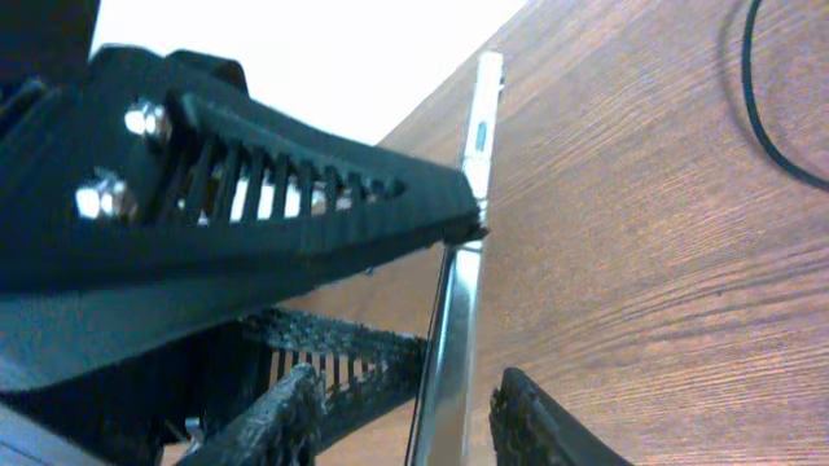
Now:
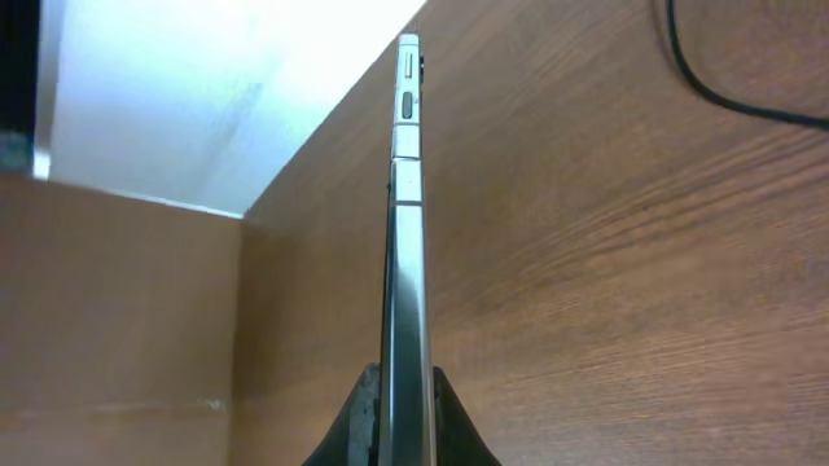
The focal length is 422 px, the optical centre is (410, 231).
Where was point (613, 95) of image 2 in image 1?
[676, 163]
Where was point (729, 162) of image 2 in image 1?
[826, 249]
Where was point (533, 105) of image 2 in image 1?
[582, 168]
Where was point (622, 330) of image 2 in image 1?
[692, 434]
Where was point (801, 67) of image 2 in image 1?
out of view
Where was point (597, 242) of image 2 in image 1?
[659, 325]
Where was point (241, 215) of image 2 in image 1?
hidden
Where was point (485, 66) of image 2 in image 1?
[529, 124]
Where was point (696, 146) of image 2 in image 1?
[780, 228]
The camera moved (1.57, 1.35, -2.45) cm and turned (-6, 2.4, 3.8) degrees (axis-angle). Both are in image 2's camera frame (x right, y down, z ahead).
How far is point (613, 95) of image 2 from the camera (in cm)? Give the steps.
In image 1: (676, 163)
Lens distortion: small
Without the rotation = (676, 163) rotated by (6, -2.4, -3.8) degrees = (652, 102)
Shift in x = 652 - 613 = 39 px
Pixels from centre = 652 - 410 = 242 px
Depth = (focal length * move right - pixels from centre * move ahead) / shift = (422 * 1.57 - 242 * (-2.45)) / 39 = (662.54 - (-592.9)) / 39 = 1255.44 / 39 = 32.2 cm
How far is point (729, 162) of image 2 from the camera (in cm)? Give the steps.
In image 1: (826, 249)
Lens distortion: small
Without the rotation = (826, 249) rotated by (6, -2.4, -3.8) degrees = (793, 179)
Shift in x = 793 - 729 = 64 px
Pixels from centre = 793 - 410 = 383 px
Depth = (focal length * move right - pixels from centre * move ahead) / shift = (422 * 1.57 - 383 * (-2.45)) / 64 = (662.54 - (-938.35)) / 64 = 1600.89 / 64 = 25.0 cm
